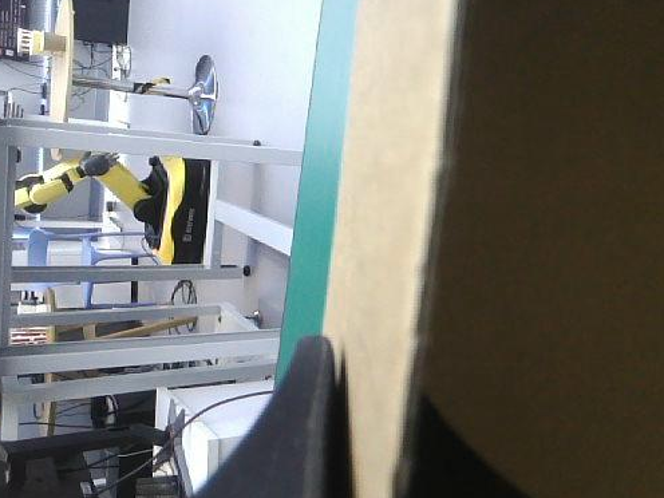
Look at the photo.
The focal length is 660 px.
<question>Please tell me whether point <323, 163> or point <245, 467> is farther from the camera.</question>
<answer>point <323, 163></answer>
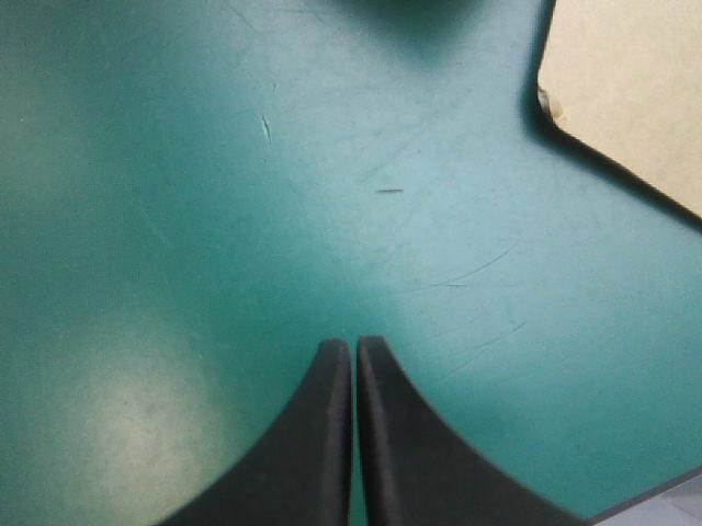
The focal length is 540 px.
<question>Please tell me whether point <314, 501> or point <187, 178> is farther from the camera.</question>
<answer>point <187, 178></answer>
